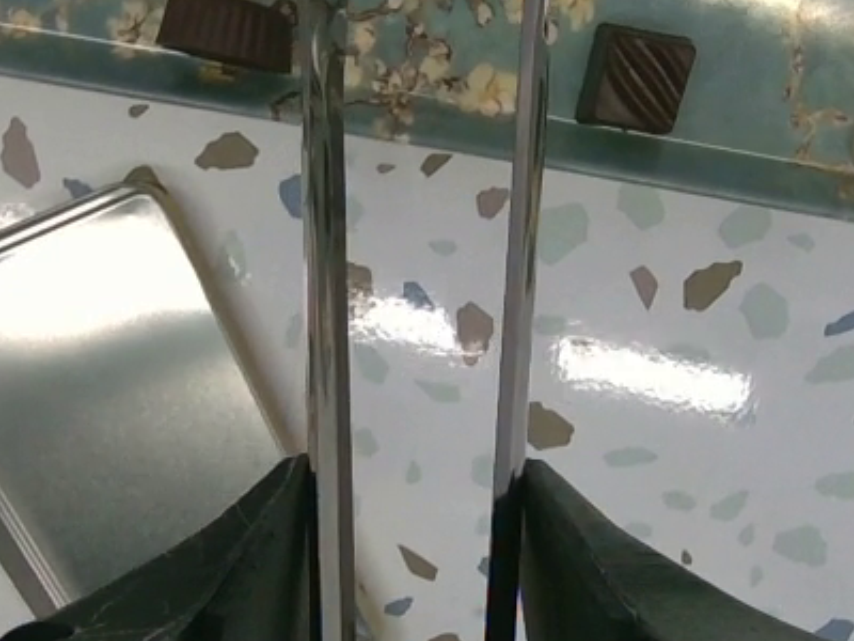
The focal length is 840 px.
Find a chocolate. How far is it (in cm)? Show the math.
Position in the image: (635, 67)
Opposite edges: (588, 72), (684, 89)
Size in the image = √((684 - 588)² + (89 - 72)²) = 97 px
Actual size ≈ 2.6 cm
Depth = focal length × actual size / size in the image = 840 × 2.6 / 97 = 22.5 cm
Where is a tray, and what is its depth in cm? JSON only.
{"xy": [86, 407], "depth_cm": 28.8}
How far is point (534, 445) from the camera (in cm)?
28.2
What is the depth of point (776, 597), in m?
0.296
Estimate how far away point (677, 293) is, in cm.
26.0
